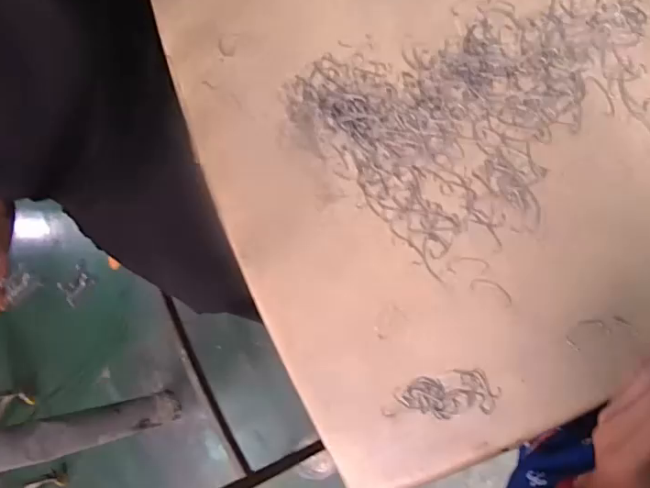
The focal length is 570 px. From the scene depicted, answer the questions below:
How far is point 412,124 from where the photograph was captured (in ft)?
1.60

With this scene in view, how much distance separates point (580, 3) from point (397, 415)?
40.3 cm

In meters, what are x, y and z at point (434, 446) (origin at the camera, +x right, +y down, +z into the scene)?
(0.092, 0.186, 0.483)

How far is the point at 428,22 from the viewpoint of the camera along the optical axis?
0.48 m

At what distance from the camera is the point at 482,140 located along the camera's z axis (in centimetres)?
45.2

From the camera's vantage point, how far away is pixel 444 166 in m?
0.47

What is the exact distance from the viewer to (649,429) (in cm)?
25.4

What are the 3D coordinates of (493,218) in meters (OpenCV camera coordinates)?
(0.138, -0.020, 0.450)

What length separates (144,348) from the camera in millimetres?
1873

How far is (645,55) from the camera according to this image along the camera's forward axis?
37.0 centimetres

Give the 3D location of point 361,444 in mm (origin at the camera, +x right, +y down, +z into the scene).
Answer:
(29, 197, 532)

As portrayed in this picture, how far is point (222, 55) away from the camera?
25.06 inches

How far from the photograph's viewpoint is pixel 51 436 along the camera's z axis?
1.59 metres
